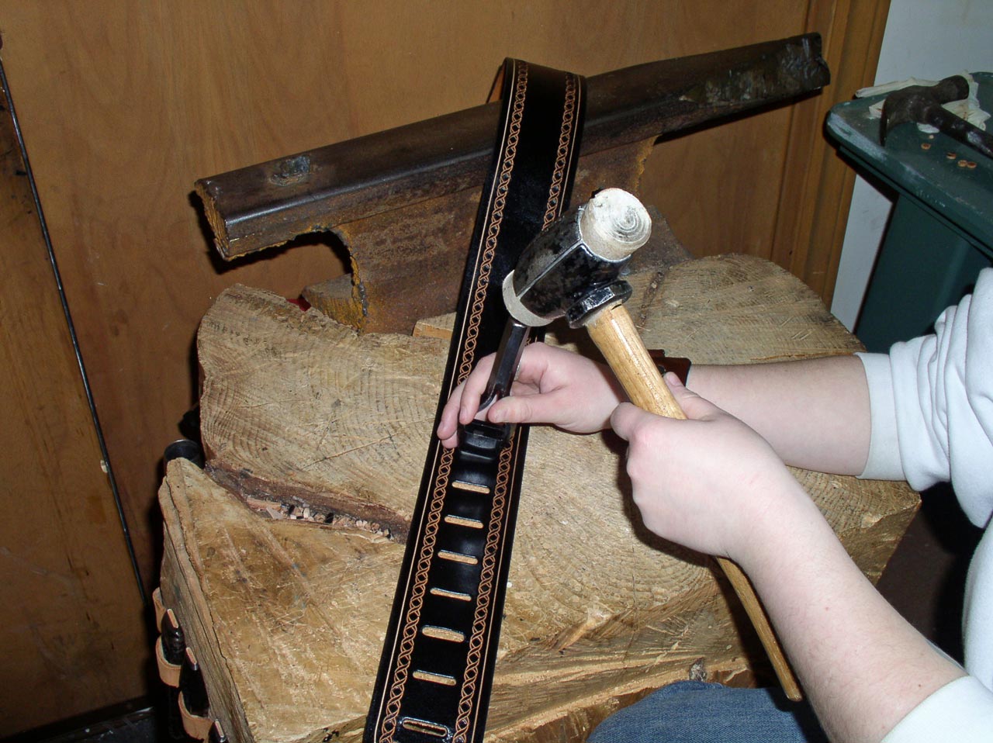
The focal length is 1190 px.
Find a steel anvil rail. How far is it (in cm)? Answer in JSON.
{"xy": [474, 133], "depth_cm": 90.5}
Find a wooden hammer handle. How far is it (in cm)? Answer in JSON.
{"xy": [663, 402], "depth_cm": 68.4}
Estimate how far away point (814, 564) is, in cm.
63.1
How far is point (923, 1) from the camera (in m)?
1.186
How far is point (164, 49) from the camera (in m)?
0.975
